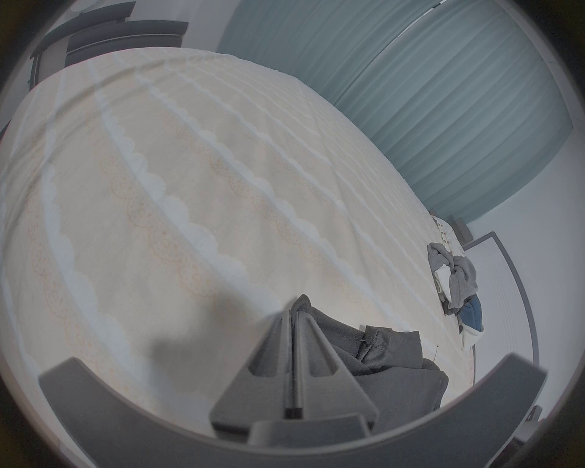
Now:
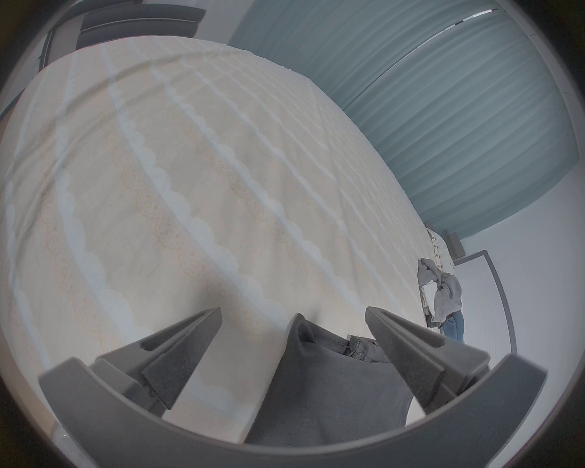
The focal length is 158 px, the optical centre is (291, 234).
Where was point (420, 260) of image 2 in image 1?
[429, 245]
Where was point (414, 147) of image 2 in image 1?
[409, 135]
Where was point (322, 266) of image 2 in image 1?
[322, 246]
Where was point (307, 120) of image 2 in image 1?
[295, 110]
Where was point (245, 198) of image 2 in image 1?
[227, 176]
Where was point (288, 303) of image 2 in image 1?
[282, 289]
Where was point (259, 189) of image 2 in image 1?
[243, 168]
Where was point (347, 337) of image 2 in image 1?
[362, 328]
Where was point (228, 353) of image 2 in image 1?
[206, 351]
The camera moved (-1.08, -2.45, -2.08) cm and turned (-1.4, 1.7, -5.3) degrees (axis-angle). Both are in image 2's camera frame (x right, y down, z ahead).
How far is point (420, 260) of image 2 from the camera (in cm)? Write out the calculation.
In image 1: (429, 245)
Lens distortion: too large to triangulate
Estimated depth ≈ 45.6 cm
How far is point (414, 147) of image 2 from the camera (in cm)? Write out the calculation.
In image 1: (409, 135)
Lens distortion: too large to triangulate
Estimated depth ≈ 99.2 cm
